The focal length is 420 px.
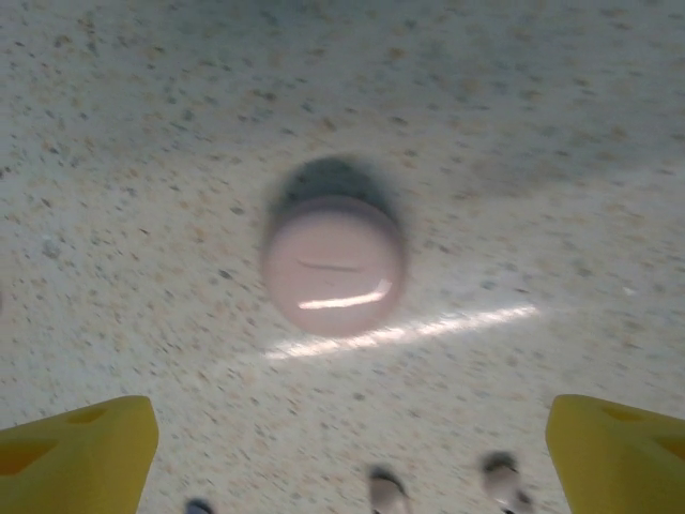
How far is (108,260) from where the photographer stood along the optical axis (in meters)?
0.165

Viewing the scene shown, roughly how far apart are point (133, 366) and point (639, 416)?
18.4cm

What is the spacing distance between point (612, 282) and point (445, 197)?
0.066 m

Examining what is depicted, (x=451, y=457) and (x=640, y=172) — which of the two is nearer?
(x=640, y=172)

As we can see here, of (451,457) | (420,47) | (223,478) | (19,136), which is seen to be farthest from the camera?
(223,478)

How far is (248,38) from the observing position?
0.420 feet

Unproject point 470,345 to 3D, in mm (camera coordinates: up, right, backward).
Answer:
(-32, 48, -159)

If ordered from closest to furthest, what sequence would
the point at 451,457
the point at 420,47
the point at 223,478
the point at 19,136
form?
the point at 420,47 → the point at 19,136 → the point at 451,457 → the point at 223,478

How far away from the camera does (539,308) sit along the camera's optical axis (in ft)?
0.494

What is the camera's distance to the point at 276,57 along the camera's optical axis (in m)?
0.129

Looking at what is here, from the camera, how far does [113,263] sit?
16.5 centimetres

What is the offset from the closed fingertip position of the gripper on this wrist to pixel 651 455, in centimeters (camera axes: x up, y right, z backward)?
(0.5, 4.6, 2.9)

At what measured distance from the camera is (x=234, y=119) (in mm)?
138

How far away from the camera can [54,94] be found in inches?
5.59

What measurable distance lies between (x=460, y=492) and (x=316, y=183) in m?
0.152

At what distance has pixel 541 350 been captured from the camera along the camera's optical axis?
157mm

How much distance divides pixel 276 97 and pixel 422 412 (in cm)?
13.4

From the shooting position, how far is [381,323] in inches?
6.32

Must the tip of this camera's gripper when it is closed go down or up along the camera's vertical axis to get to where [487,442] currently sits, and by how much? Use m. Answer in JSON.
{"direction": "down", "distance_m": 0.042}

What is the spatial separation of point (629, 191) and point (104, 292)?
0.196 meters

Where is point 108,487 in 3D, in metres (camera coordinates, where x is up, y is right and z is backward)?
(-0.042, -0.044, -0.078)

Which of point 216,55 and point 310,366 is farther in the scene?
point 310,366

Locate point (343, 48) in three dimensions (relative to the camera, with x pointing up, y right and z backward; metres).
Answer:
(0.064, 0.000, -0.126)

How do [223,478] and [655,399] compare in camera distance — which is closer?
[655,399]

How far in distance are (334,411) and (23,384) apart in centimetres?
14.9

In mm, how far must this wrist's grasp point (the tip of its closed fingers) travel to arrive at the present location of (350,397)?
86

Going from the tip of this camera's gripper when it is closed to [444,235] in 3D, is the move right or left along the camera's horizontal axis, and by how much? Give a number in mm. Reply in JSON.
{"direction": "right", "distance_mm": 33}
